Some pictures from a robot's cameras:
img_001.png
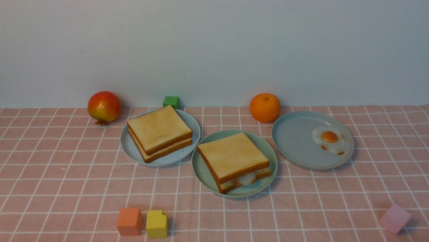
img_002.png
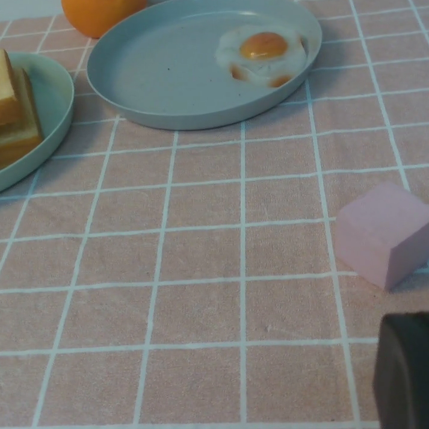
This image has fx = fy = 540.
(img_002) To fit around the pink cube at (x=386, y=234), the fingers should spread 2.0 inches.
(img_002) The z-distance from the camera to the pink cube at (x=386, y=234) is 9.9 inches.
